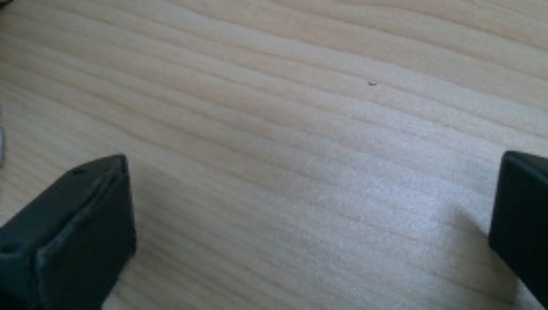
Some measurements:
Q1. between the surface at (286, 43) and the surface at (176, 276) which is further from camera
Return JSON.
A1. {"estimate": "surface at (286, 43)"}

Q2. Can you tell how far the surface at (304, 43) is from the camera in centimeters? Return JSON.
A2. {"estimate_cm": 12.8}

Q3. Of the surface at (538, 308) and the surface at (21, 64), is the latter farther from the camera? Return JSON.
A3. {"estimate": true}

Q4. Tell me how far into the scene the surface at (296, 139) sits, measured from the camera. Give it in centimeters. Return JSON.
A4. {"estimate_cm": 11.4}

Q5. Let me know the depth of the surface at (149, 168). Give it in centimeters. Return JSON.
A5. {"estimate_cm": 11.1}

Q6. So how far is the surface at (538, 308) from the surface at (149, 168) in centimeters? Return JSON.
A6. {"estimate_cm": 9.5}

